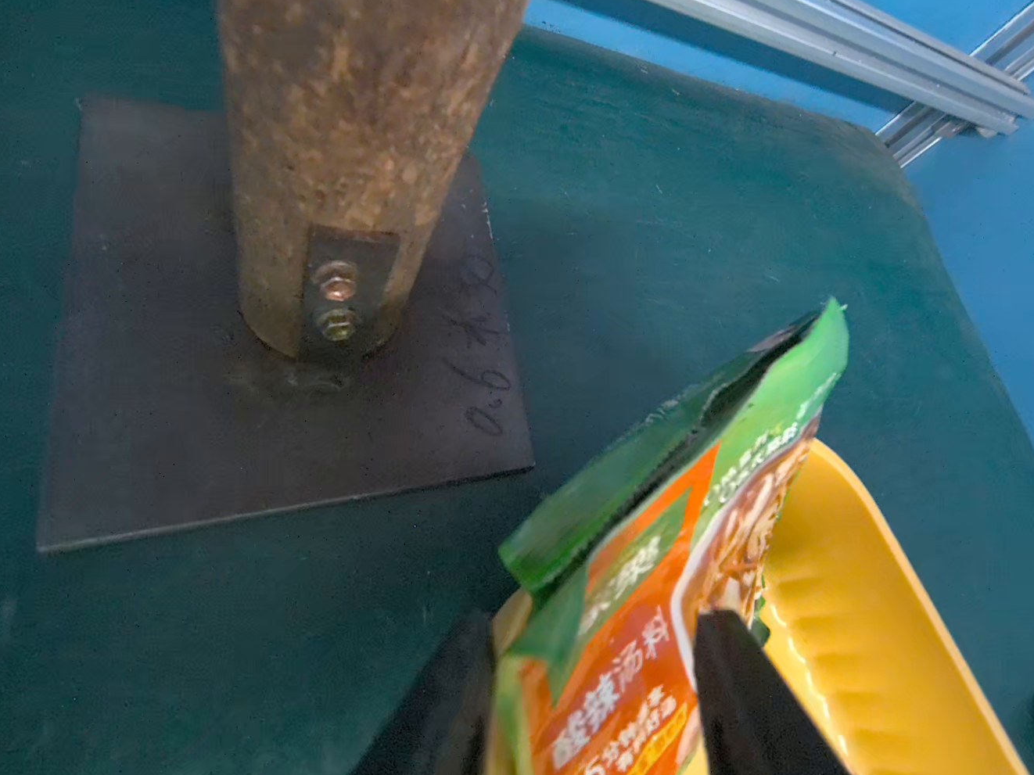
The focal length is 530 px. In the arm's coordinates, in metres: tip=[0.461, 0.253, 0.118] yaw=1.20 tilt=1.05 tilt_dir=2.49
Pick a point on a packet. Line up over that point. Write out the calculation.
Packet: at (640, 549)
Where the gripper would land: (571, 652)
Offset right in the picture ≈ 0.013 m
Offset up in the picture ≈ 0.018 m
Picture right, in the arm's axes = (cos(yaw), sin(yaw)) = (cos(1.20), sin(1.20)) = (0.362, 0.932)
Picture up, in the arm's axes = (-sin(yaw), cos(yaw)) = (-0.932, 0.362)
Move = offset right * picture right + offset up * picture up = 0.013 * (0.362, 0.932) + 0.018 * (-0.932, 0.362) = (-0.012, 0.019) m
Goal = tip + move = (0.461, 0.253) + (-0.012, 0.019) = (0.449, 0.272) m
Length of the move = sqrt((-0.012)^2 + 0.019^2) = 0.022 m
Lined up before moving (within 0.02 m)? 0.022 >= 0.02, so no
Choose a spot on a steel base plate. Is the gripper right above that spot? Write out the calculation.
Steel base plate: at (196, 432)
Where the gripper would land: (571, 652)
Offset right in the picture ≈ -0.091 m
Offset up in the picture ≈ 0.058 m
Picture right, in the arm's axes = (cos(yaw), sin(yaw)) = (cos(1.20), sin(1.20)) = (0.362, 0.932)
Picture up, in the arm's axes = (-sin(yaw), cos(yaw)) = (-0.932, 0.362)
Move = offset right * picture right + offset up * picture up = -0.091 * (0.362, 0.932) + 0.058 * (-0.932, 0.362) = (-0.087, -0.064) m
Goal = tip + move = (0.461, 0.253) + (-0.087, -0.064) = (0.374, 0.189) m
Length of the move = sqrt((-0.087)^2 + (-0.064)^2) = 0.108 m
Lined up (within 0.02 m)? 0.108 >= 0.02, so no
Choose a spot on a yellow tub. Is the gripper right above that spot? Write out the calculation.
Yellow tub: at (863, 654)
Where the gripper would land: (571, 652)
Offset right in the picture ≈ 0.160 m
Offset up in the picture ≈ 0.004 m
Picture right, in the arm's axes = (cos(yaw), sin(yaw)) = (cos(1.20), sin(1.20)) = (0.362, 0.932)
Picture up, in the arm's axes = (-sin(yaw), cos(yaw)) = (-0.932, 0.362)
Move = offset right * picture right + offset up * picture up = 0.160 * (0.362, 0.932) + 0.004 * (-0.932, 0.362) = (0.054, 0.151) m
Goal = tip + move = (0.461, 0.253) + (0.054, 0.151) = (0.515, 0.404) m
Length of the move = sqrt(0.054^2 + 0.151^2) = 0.160 m
Lined up (within 0.02 m)? 0.160 >= 0.02, so no
